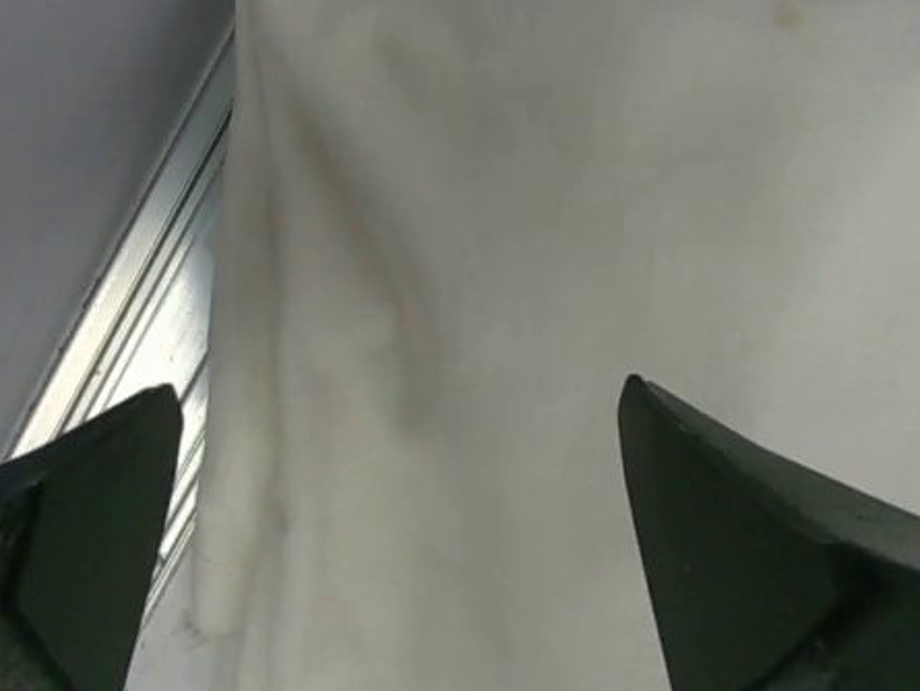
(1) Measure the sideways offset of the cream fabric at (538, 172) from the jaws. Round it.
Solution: Close to 3 cm right.
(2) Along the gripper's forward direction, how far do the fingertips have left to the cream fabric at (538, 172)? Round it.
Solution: Approx. 5 cm.
